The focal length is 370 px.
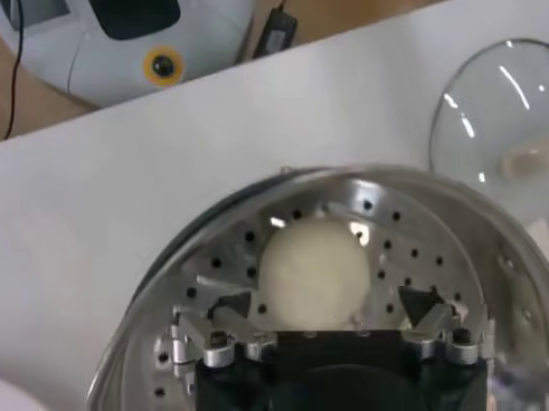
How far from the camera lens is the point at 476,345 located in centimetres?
14.1

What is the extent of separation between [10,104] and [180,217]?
0.92 m

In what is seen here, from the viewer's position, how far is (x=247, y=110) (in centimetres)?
39.7

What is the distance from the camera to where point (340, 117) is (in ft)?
1.36

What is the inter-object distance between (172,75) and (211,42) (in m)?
0.12

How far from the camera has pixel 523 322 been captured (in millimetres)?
247

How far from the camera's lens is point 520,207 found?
464mm

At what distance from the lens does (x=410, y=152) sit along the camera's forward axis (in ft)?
1.42

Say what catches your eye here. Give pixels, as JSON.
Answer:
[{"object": "bun", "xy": [312, 271]}]

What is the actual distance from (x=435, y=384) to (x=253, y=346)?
72mm

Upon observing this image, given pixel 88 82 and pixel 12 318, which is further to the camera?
pixel 88 82

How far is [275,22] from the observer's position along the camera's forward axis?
1.20 m

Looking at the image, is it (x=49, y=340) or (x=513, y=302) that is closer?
(x=513, y=302)

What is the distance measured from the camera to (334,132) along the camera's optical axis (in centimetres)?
41.5

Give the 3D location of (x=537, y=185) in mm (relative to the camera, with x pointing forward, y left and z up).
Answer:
(467, -359, 27)

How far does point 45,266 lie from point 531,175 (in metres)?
0.58

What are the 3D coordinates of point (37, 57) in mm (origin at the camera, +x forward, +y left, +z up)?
(832, 499, 314)

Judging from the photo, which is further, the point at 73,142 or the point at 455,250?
the point at 73,142
